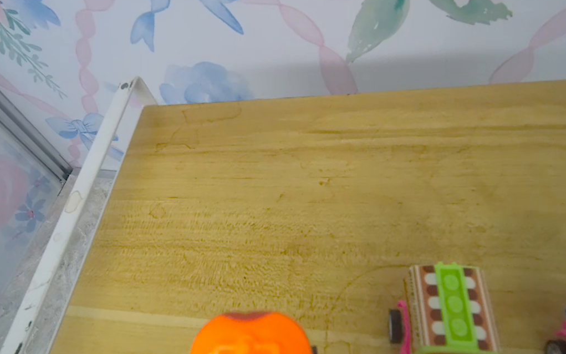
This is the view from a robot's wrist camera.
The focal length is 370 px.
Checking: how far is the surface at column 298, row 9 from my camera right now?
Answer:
41.9 centimeters
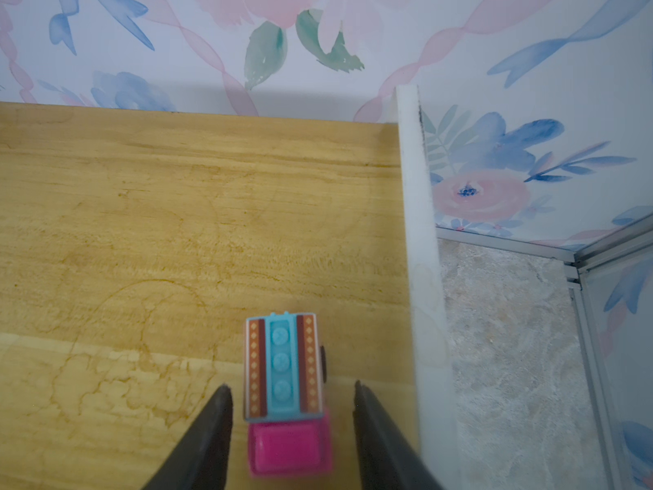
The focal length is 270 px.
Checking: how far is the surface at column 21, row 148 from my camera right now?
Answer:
15.0 centimeters
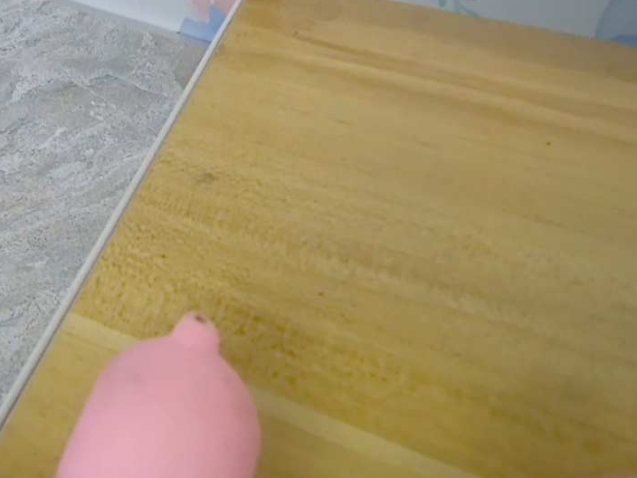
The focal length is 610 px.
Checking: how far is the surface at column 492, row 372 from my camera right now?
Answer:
13.7 centimeters
